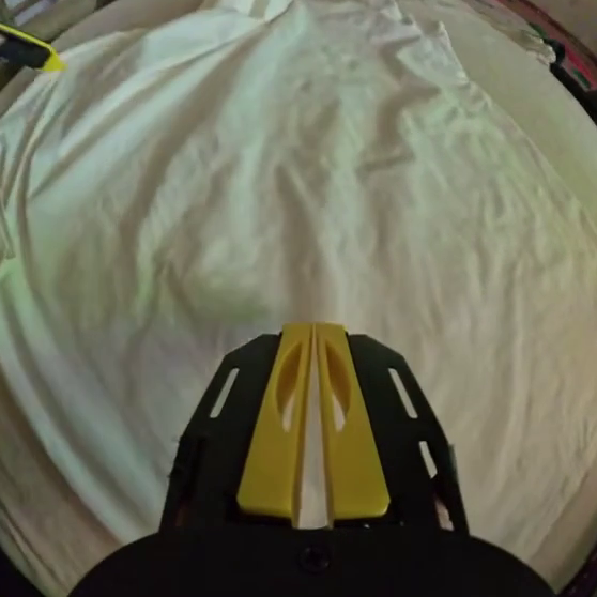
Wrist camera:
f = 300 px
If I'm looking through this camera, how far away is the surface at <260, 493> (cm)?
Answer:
approx. 6 centimetres
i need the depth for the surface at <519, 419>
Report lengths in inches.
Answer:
approx. 7 inches
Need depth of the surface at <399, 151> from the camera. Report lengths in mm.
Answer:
approx. 235 millimetres
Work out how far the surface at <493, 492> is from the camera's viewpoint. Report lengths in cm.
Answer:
approx. 17 centimetres
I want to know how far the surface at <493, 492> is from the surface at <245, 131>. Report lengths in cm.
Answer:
approx. 34 centimetres
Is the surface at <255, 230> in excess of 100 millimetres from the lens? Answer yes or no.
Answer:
yes
